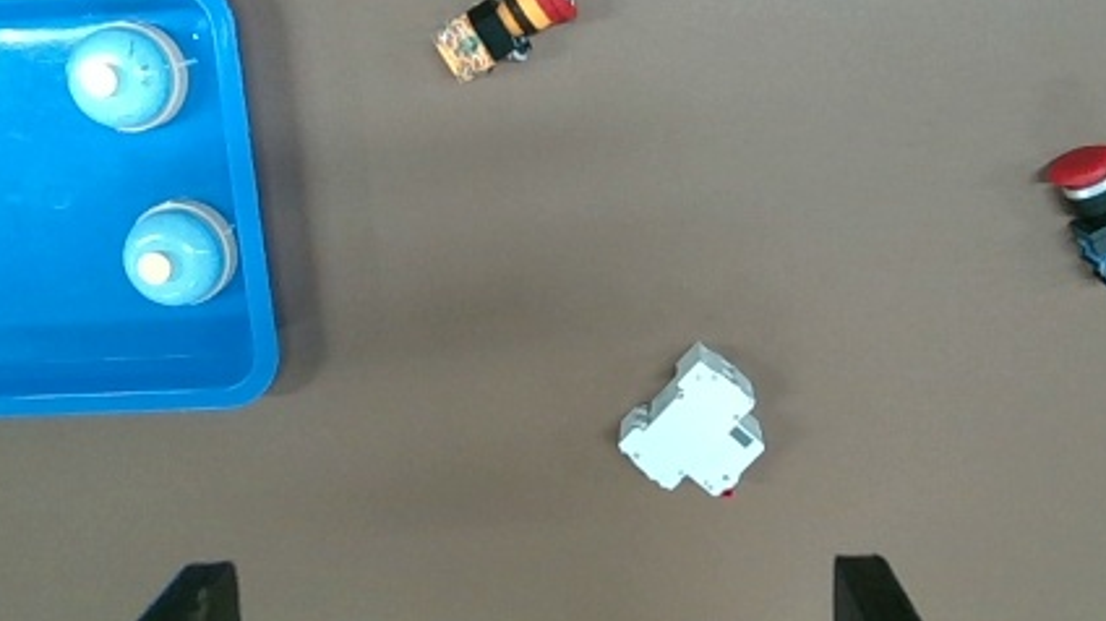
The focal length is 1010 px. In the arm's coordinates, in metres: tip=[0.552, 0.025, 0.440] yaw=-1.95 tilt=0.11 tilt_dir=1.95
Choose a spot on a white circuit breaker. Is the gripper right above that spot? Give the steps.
White circuit breaker: pixel (697, 429)
Where the gripper would land: (639, 167)
Gap right in the image ≈ 0.035 m
Gap up in the image ≈ -0.150 m
Image right, in the arm's axes = (cos(yaw), sin(yaw)) = (cos(-1.95), sin(-1.95)) = (-0.370, -0.929)
Image up, in the arm's axes = (-sin(yaw), cos(yaw)) = (0.929, -0.370)
Move = gap right · image right + gap up · image up = 0.035 · (-0.370, -0.929) + (-0.150) · (0.929, -0.370) = (-0.152, 0.023) m
Goal = tip + move = (0.552, 0.025) + (-0.152, 0.023) = (0.400, 0.048) m
Distance to move = √((-0.152)² + 0.023²) = 0.154 m
Lined up (within 0.02 m)? 0.154 ≥ 0.02, so no
